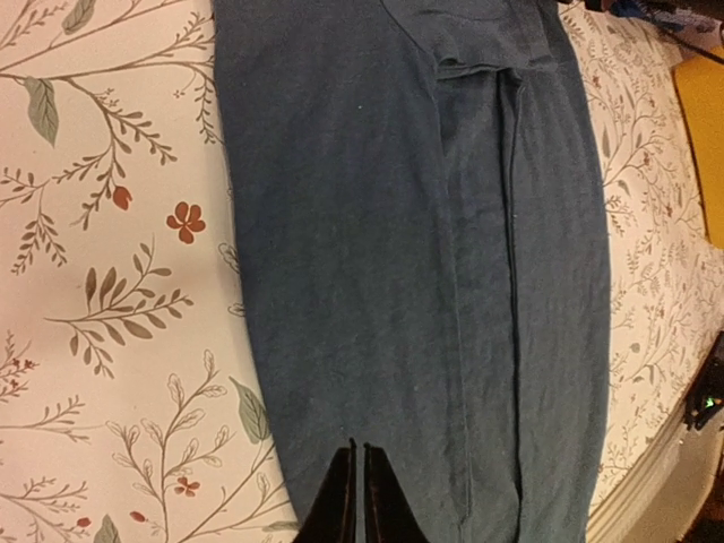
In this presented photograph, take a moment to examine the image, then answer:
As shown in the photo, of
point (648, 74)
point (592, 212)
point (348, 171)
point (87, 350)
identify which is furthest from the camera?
point (648, 74)

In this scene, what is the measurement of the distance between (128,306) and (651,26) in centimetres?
64.9

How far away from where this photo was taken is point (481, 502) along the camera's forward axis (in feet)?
0.71

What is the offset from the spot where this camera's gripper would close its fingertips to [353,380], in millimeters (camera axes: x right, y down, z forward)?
(-3, 3, 86)

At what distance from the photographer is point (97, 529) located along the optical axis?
0.427ft

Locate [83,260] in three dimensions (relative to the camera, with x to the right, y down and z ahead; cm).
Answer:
(-11.6, -0.2, 13.5)

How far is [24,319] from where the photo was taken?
0.12m

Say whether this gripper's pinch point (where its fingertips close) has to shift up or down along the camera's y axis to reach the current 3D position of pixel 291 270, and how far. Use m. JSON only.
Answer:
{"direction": "up", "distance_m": 0.050}

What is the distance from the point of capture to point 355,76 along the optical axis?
7.17 inches

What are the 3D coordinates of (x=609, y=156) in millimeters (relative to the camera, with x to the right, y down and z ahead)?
(216, -95, 276)

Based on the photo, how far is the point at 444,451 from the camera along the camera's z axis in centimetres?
20.3

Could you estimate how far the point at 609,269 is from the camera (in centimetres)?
26.4

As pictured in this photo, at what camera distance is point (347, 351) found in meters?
0.18

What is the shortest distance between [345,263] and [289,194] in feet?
0.13

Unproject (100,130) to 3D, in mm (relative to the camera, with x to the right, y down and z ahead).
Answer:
(-113, -59, 135)

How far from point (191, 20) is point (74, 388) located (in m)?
0.18

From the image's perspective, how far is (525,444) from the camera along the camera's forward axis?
9.01 inches

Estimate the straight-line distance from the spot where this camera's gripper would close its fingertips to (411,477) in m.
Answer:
0.12

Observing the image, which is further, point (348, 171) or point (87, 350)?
point (348, 171)

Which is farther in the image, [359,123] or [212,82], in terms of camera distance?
[359,123]

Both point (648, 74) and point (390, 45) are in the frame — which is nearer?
point (390, 45)

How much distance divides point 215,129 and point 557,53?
10.49 inches

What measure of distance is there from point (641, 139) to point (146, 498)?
0.49 m

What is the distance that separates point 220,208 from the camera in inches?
6.24

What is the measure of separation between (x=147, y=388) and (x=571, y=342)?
0.26 metres

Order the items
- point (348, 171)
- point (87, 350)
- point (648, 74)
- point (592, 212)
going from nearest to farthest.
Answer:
point (87, 350)
point (348, 171)
point (592, 212)
point (648, 74)

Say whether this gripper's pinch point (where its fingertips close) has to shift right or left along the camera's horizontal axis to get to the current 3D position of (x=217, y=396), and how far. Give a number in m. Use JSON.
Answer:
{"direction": "left", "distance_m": 0.063}
